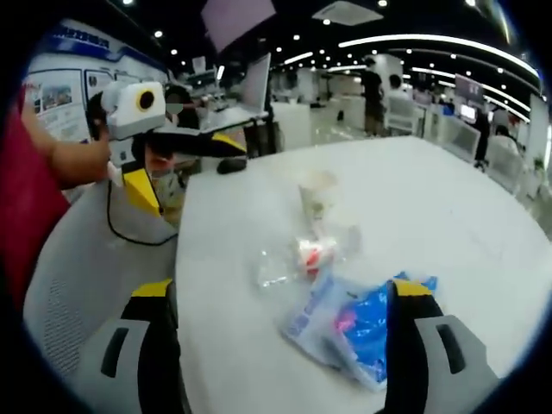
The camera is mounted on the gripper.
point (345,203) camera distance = 14.8 in
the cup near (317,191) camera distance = 11.1 in
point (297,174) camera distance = 19.7 in
